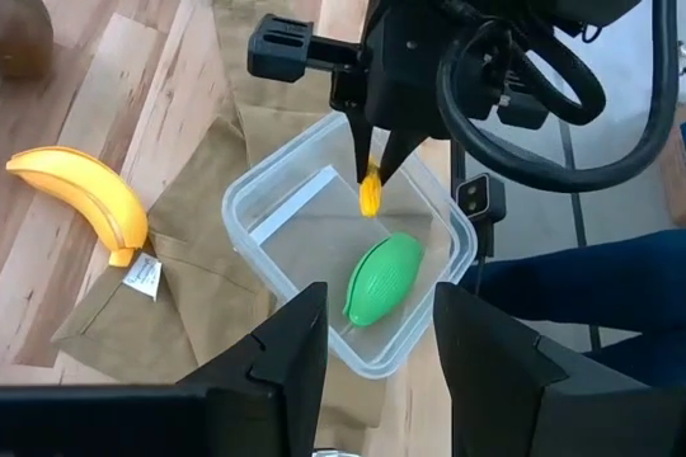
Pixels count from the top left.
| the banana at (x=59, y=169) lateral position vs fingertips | 0.199 m left |
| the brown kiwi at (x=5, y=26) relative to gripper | 0.231 m left / 0.090 m up / 0.192 m forward |
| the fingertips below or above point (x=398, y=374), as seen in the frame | above |
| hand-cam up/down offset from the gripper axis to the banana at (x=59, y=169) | 0.004 m up |
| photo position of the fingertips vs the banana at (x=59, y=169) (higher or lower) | lower |
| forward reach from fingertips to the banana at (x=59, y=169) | 0.164 m |
